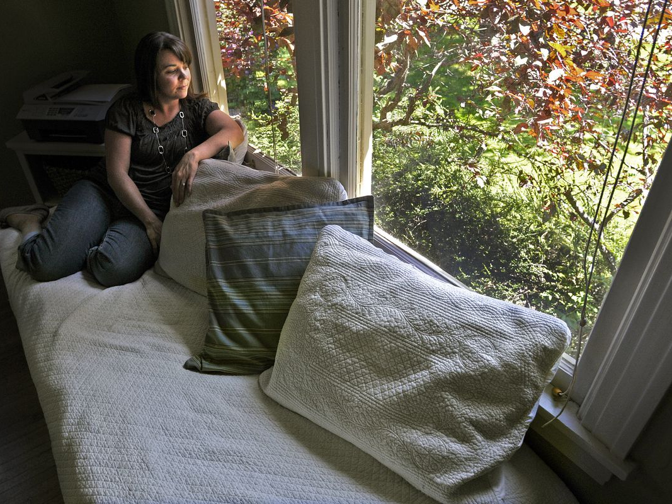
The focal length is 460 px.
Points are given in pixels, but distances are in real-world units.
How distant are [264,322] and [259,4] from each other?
111cm

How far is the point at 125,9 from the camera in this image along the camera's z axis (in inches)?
93.3

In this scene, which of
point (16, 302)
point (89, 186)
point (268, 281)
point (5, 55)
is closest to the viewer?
point (268, 281)

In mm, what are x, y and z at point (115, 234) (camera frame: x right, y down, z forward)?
(-770, -63, 1602)

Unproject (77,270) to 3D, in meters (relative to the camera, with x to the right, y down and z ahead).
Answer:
(-0.87, 0.06, 1.55)

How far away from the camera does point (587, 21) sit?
32.1 inches

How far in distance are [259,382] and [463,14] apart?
0.97 m

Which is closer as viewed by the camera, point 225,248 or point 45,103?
point 225,248

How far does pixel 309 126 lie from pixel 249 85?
60 centimetres

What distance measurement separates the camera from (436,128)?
1.17 m

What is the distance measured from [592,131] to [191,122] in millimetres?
1371

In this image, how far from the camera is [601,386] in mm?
879

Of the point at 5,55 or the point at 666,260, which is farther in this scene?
the point at 5,55

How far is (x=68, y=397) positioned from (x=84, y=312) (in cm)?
31

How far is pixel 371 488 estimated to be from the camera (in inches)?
34.6

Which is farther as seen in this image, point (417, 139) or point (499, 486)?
point (417, 139)

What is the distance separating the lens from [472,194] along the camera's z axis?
114 cm

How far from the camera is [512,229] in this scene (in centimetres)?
107

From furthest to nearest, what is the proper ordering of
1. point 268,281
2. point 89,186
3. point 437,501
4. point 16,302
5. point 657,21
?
point 89,186 → point 16,302 → point 268,281 → point 437,501 → point 657,21

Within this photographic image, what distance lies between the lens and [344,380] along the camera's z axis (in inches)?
37.7

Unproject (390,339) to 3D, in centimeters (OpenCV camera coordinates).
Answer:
(11, 18, 95)

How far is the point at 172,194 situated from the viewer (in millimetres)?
1629

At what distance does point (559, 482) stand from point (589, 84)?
0.80 m
